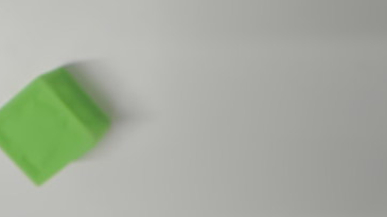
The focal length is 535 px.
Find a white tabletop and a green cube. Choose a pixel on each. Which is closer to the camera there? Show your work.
White tabletop: pixel (302, 125), depth ≈ 40.2 cm
Green cube: pixel (45, 125), depth ≈ 35.5 cm
Comparison: 35.5 < 40.2
Closer to the camera: green cube
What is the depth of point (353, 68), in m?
0.39
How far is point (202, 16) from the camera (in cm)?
38.0
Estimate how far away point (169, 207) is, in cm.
42.3
